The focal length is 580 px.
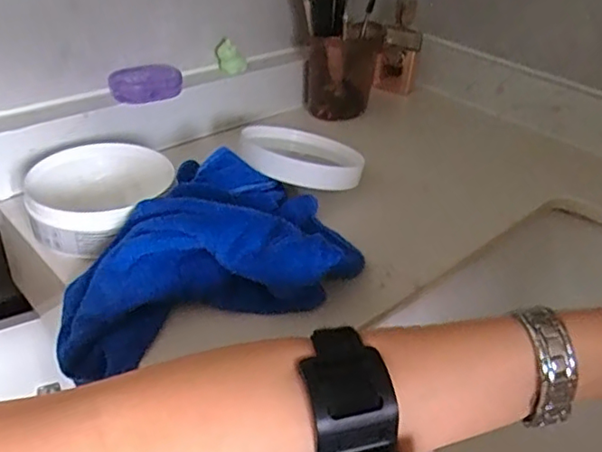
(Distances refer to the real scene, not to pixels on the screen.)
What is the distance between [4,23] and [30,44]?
22 mm

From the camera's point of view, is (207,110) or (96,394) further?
(207,110)

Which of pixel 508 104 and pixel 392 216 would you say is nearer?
pixel 392 216

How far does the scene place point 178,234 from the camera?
0.347 metres

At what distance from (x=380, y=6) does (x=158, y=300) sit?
47.9cm

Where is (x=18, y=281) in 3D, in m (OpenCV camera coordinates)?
(-0.235, 0.046, 0.482)

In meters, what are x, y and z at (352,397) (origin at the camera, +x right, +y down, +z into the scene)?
(0.021, 0.069, 0.235)

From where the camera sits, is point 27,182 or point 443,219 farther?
point 443,219

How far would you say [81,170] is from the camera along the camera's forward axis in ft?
1.452

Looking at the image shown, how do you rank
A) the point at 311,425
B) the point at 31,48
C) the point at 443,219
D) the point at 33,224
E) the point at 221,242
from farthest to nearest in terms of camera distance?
1. the point at 443,219
2. the point at 31,48
3. the point at 33,224
4. the point at 221,242
5. the point at 311,425

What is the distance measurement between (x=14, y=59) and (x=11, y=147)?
66 mm

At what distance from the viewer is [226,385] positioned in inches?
9.41

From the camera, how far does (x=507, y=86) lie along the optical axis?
63.0 cm

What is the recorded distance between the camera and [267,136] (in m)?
0.498

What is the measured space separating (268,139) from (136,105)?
4.47 inches

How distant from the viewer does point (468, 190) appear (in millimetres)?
554

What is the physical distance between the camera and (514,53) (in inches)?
24.73

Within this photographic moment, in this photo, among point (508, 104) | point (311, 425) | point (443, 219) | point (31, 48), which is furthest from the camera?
point (508, 104)

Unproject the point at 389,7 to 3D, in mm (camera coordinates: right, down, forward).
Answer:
(102, -252, 669)

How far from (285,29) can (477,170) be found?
9.49 inches

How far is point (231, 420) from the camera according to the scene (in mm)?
231

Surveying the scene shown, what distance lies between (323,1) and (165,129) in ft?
0.621

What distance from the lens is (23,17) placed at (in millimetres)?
426
